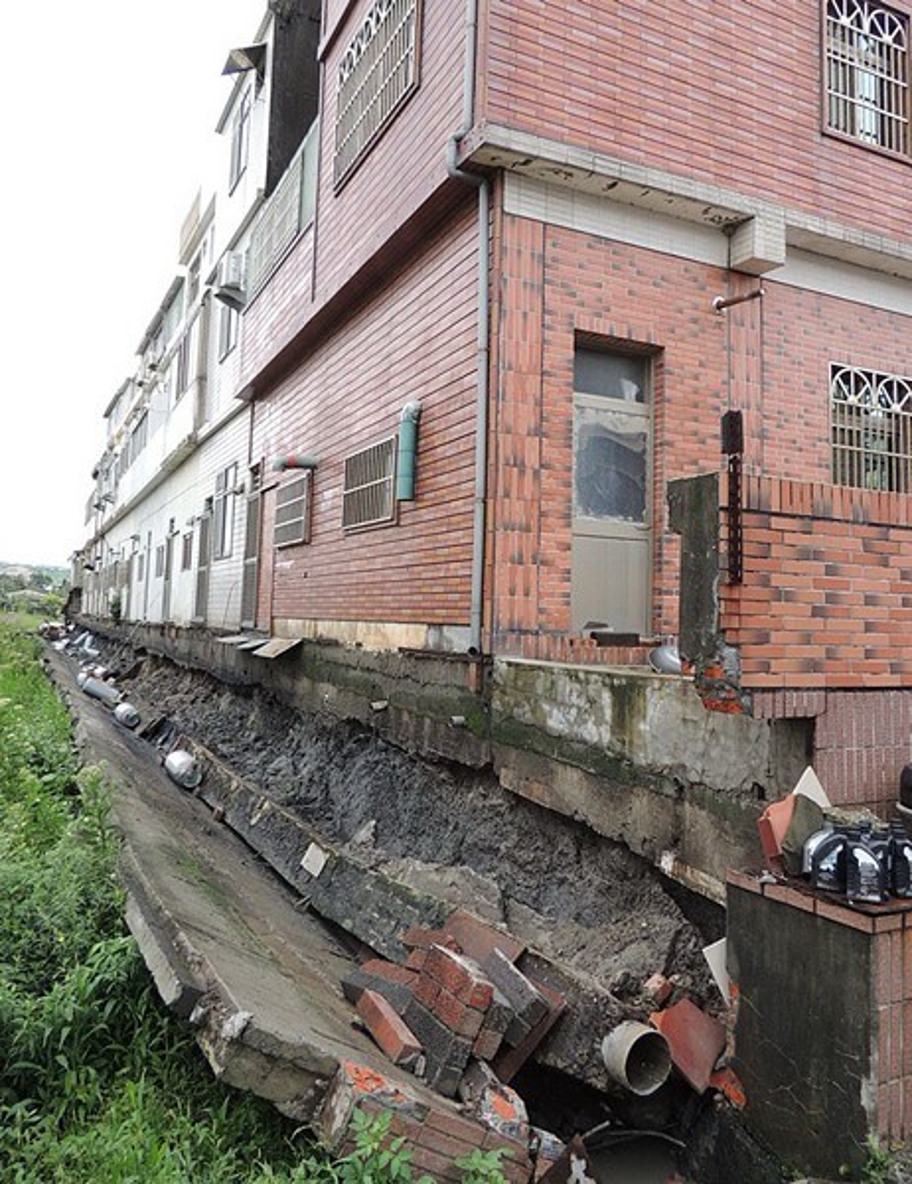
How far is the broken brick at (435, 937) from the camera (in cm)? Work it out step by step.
Edge pixels: (402, 941), (460, 947)
True span ≈ 31.3 cm
Apparent span = √((460 - 402)² + (947 - 941)²) = 58 px
Focal length ≈ 820 px
Distance from the camera = focal length · true span / apparent span = 820 · 31.3 / 58 = 442.5 cm
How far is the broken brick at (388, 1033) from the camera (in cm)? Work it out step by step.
Edge pixels: (360, 995), (415, 1064)
True span ≈ 39.0 cm
Apparent span = √((415 - 360)² + (1064 - 995)²) = 88 px
Distance from the camera = focal length · true span / apparent span = 820 · 39.0 / 88 = 363.4 cm
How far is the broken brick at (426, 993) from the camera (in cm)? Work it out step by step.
Edge pixels: (433, 979), (422, 1006)
True span ≈ 13.2 cm
Apparent span = √((433 - 422)² + (1006 - 979)²) = 29 px
Distance from the camera = focal length · true span / apparent span = 820 · 13.2 / 29 = 373.2 cm
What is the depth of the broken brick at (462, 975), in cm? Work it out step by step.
Edge pixels: (428, 950), (490, 1003)
True span ≈ 36.3 cm
Apparent span = √((490 - 428)² + (1003 - 950)²) = 82 px
Distance from the camera = focal length · true span / apparent span = 820 · 36.3 / 82 = 363.0 cm
